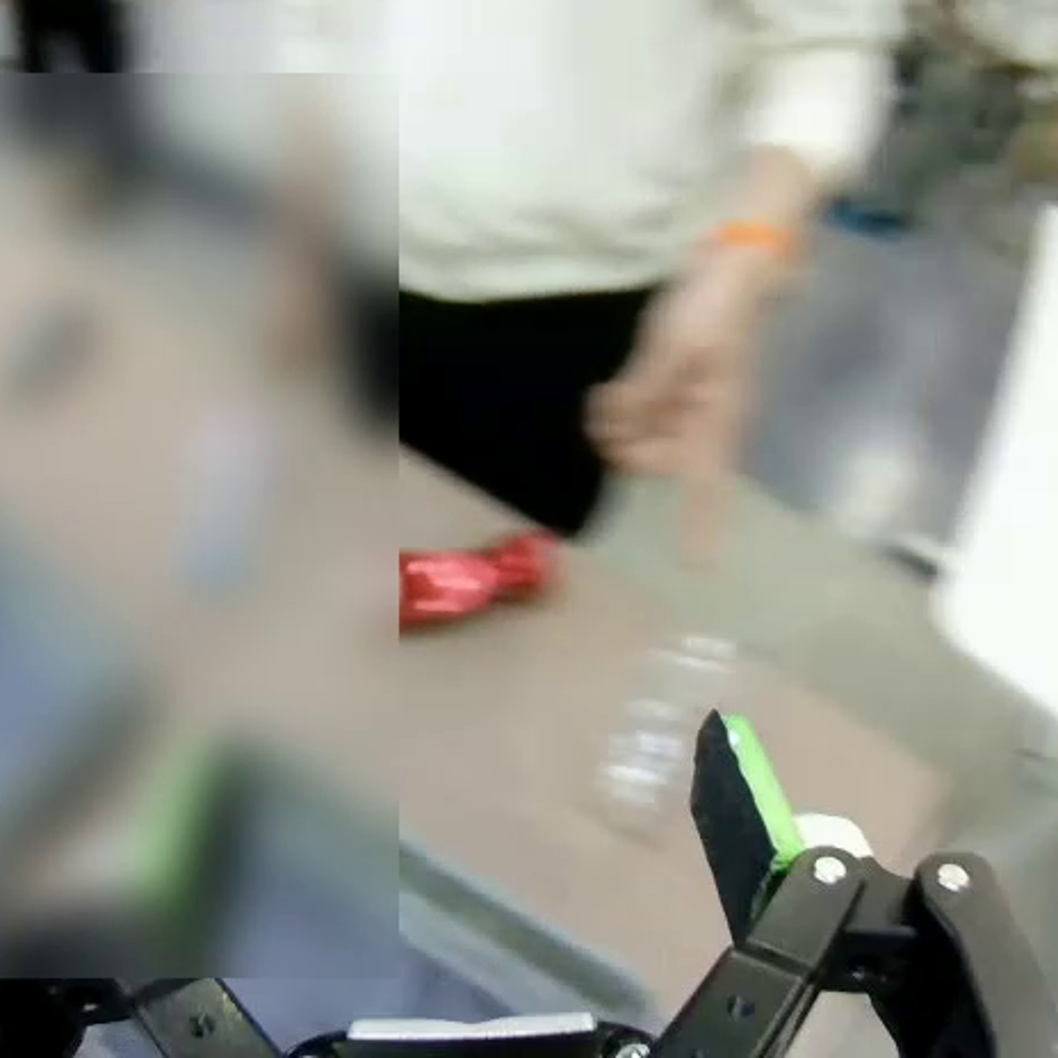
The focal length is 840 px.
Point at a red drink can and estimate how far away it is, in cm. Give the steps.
Pixel: (473, 582)
Edge pixels: (400, 592), (553, 566)
Size in pixels = √((553 − 400)² + (592 − 566)²) = 155 px
Actual size ≈ 10.4 cm
Depth = focal length × actual size ÷ size in pixels = 840 × 10.4 ÷ 155 = 56.4 cm
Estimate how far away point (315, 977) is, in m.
0.417
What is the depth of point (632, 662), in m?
0.561
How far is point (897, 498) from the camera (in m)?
1.911
